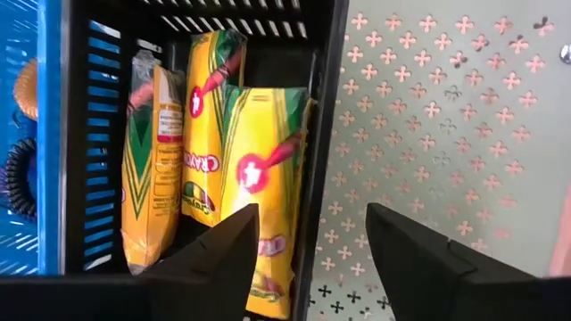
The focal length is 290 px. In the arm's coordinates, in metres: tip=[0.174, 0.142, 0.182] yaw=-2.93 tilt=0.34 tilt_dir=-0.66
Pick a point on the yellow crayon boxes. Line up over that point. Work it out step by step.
Yellow crayon boxes: pixel (254, 178)
Where the gripper would land: (314, 213)
Offset right in the image ≈ -0.024 m
Offset up in the image ≈ 0.013 m
Image right, in the arm's axes = (cos(yaw), sin(yaw)) = (cos(-2.93), sin(-2.93)) = (-0.978, -0.210)
Image up, in the arm's axes = (-sin(yaw), cos(yaw)) = (0.210, -0.978)
Move = offset right × image right + offset up × image up = -0.024 × (-0.978, -0.210) + 0.013 × (0.210, -0.978) = (0.026, -0.008) m
Target = tip + move = (0.174, 0.142) + (0.026, -0.008) = (0.200, 0.134) m
Distance to move = √(0.026² + (-0.008)²) = 0.027 m
Lined up before moving (within 0.02 m)? 0.027 ≥ 0.02, so no
